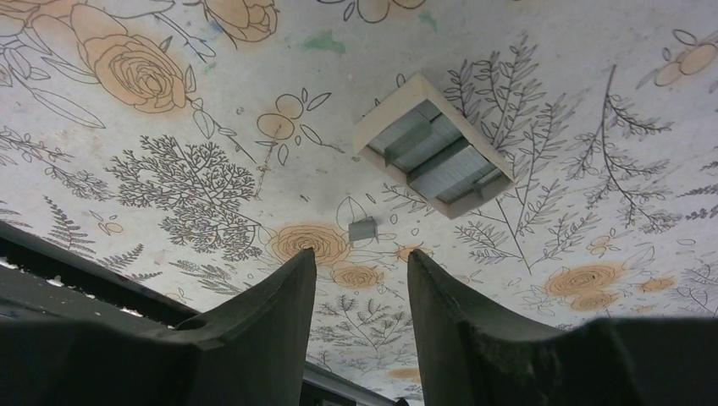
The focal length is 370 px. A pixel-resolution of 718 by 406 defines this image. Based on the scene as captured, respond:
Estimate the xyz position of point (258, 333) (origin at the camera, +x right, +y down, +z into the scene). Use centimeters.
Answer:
(-2.0, 2.4, 6.9)

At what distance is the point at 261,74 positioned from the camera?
0.366 ft

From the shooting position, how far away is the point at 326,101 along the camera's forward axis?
119 mm

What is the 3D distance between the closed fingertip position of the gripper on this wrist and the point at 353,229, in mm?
27

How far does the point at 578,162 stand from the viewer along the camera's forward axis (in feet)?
0.479

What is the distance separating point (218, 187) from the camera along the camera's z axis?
150 mm

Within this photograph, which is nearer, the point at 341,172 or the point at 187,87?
the point at 187,87

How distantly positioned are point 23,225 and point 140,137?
0.299 feet

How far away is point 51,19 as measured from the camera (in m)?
0.096

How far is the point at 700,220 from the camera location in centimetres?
18.2

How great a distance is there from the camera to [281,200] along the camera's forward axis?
6.22 inches

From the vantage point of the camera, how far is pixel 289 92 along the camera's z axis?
117mm

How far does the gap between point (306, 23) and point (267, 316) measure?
77 mm

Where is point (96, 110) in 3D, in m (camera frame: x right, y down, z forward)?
(-0.087, -0.032, 0.119)

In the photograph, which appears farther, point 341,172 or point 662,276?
point 662,276

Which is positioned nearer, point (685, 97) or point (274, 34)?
point (274, 34)

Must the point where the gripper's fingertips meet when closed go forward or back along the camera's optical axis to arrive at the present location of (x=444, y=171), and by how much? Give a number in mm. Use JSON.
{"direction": "back", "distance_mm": 20}

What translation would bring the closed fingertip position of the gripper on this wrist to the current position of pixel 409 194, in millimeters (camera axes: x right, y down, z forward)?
(21, -24, 8)

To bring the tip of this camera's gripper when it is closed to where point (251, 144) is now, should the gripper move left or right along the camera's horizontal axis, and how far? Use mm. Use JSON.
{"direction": "left", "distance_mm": 39}

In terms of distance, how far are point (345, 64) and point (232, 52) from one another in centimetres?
3.3

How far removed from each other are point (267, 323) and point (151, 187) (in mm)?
104

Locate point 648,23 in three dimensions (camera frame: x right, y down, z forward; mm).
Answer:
(81, -52, 103)

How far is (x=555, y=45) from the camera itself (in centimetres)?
10.7

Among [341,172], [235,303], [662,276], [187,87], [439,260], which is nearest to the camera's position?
[235,303]

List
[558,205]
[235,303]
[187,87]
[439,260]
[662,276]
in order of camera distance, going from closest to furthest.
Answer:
[235,303]
[187,87]
[558,205]
[439,260]
[662,276]

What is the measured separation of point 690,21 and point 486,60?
0.056m

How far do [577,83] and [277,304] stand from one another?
11.4 centimetres
